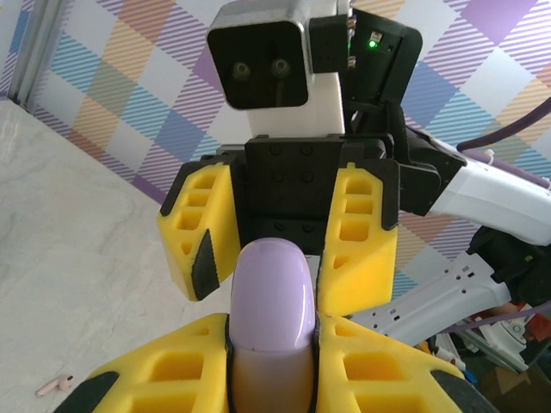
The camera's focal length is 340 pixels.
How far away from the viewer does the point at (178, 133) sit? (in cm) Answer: 73.0 cm
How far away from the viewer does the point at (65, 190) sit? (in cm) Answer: 57.2 cm
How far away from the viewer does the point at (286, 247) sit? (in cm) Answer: 8.5 cm
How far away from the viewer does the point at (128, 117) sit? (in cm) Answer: 73.5 cm
